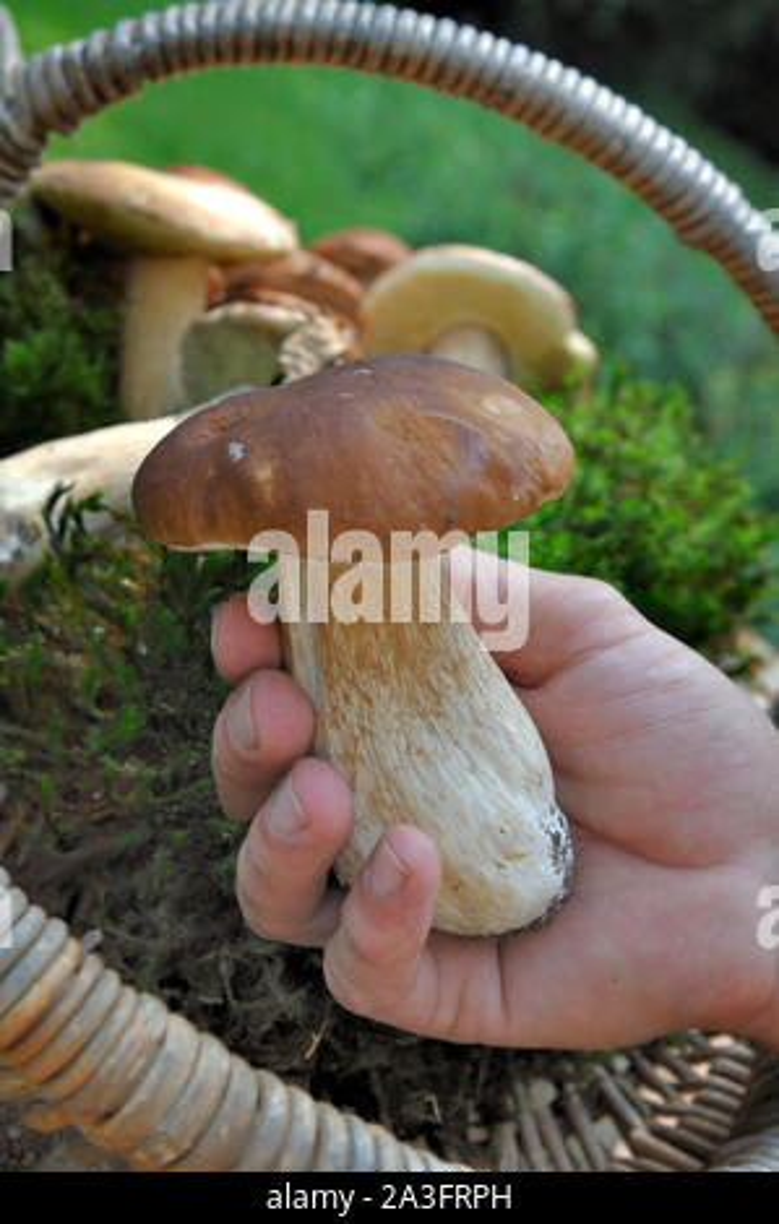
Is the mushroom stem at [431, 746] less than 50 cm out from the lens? yes
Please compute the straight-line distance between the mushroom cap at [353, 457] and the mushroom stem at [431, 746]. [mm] About 85 mm, straight-line.
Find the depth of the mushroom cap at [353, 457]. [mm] I'd say 308 mm.
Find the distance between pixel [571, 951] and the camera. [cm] 40.1 cm or so.
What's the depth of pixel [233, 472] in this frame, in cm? Maybe 31.2 cm.
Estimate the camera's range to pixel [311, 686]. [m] About 0.372 m from the camera.
